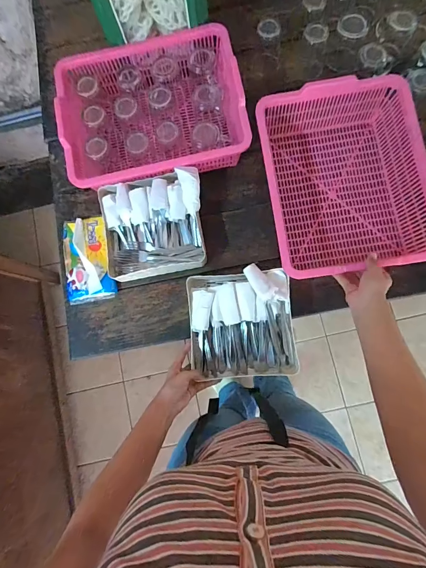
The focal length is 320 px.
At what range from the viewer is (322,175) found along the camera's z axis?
722 mm

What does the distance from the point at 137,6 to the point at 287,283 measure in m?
0.652

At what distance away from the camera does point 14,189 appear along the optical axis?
5.167 feet

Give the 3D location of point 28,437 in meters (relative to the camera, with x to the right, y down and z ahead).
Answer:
(-0.598, 0.498, 1.026)

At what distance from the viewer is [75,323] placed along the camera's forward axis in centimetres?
70.7

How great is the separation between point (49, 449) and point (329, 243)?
1132mm

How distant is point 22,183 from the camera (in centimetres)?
157.6

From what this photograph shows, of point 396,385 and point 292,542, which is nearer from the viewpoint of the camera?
point 292,542

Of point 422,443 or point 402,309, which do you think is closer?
point 422,443

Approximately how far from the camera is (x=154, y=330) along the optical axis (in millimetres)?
705

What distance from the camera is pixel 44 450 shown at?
1073 mm

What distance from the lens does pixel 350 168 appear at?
28.20 inches

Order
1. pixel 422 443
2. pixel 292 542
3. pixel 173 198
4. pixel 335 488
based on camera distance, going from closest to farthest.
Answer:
pixel 292 542
pixel 335 488
pixel 422 443
pixel 173 198

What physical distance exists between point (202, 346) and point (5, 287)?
805 mm

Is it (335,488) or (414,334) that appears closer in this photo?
(335,488)

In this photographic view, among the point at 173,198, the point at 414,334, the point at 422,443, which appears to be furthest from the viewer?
the point at 414,334

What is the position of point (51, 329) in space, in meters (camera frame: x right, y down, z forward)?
(-0.664, 0.186, 1.301)

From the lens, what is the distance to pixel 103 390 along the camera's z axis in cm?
132.8

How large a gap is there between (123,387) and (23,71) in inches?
51.62

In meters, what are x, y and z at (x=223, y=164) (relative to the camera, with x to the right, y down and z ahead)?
(0.024, -0.270, 0.714)

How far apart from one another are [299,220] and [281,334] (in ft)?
0.860

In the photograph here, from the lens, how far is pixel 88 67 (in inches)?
27.57

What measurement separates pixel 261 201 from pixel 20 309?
0.911 metres
